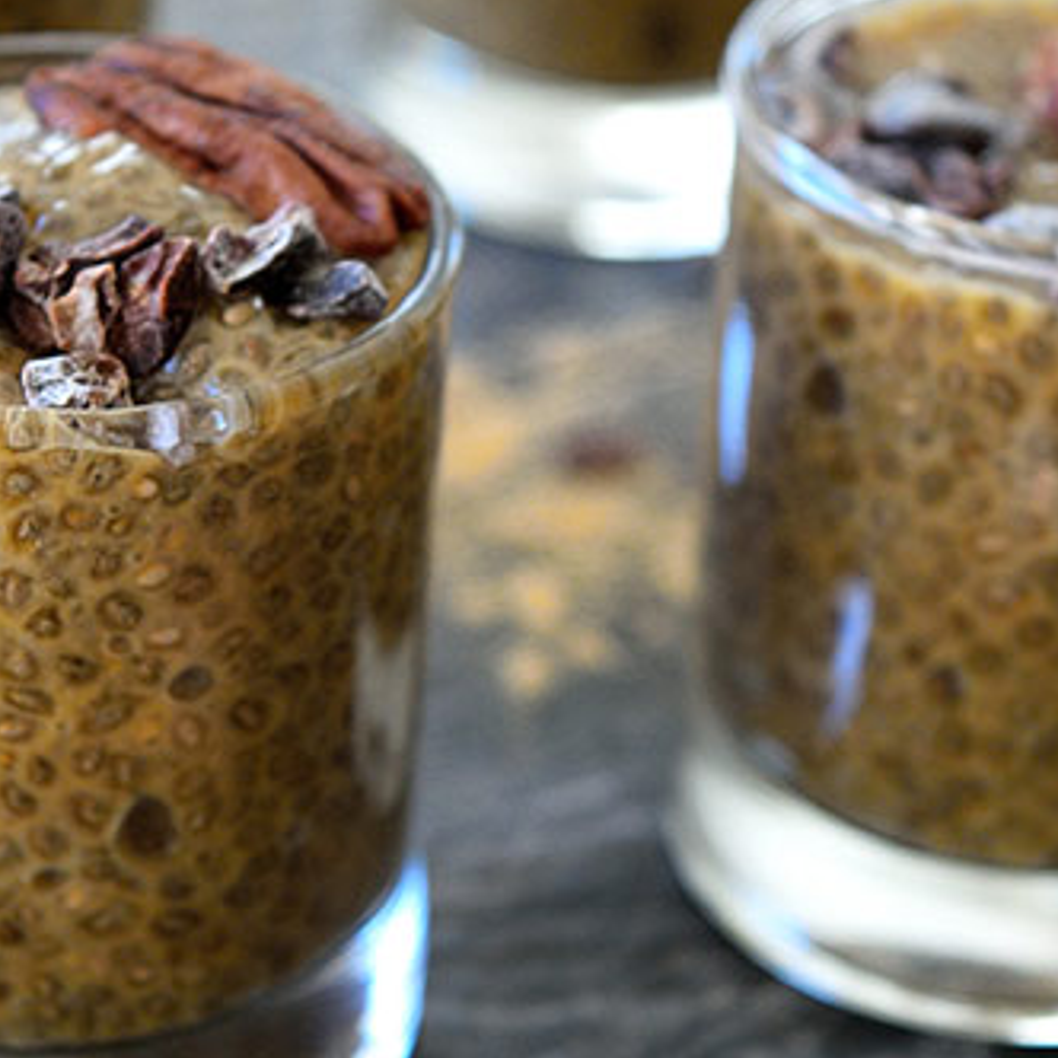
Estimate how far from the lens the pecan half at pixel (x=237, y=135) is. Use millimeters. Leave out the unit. 313
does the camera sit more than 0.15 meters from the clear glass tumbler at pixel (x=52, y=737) yep
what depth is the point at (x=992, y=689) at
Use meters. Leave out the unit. 0.331
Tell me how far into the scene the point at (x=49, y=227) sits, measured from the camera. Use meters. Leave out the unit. 0.305
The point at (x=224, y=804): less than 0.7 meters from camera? yep
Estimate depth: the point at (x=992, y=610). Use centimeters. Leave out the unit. 32.8
